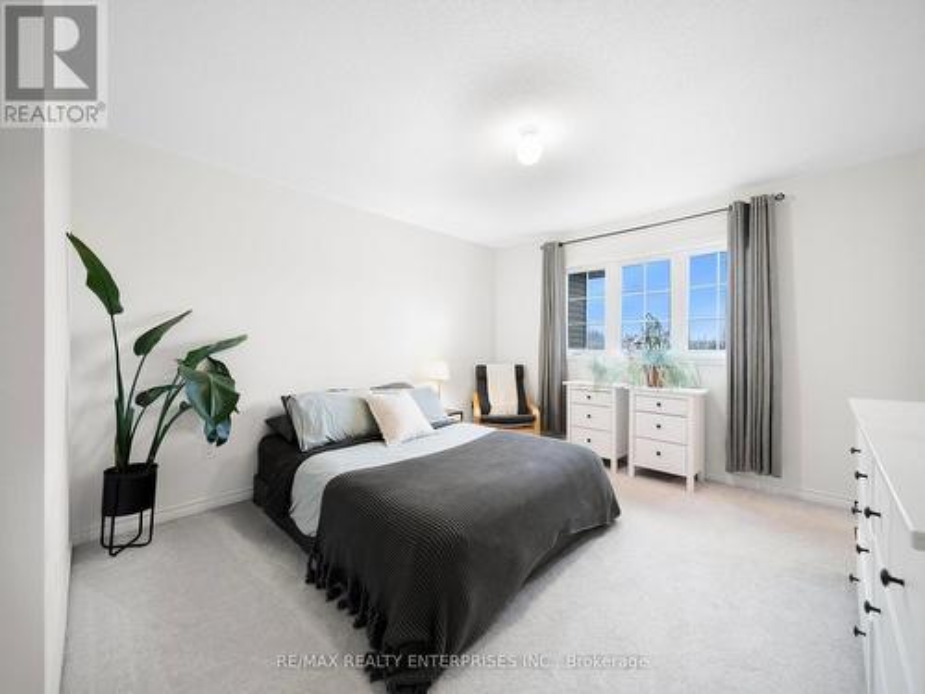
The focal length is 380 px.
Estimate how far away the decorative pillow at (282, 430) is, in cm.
286.7
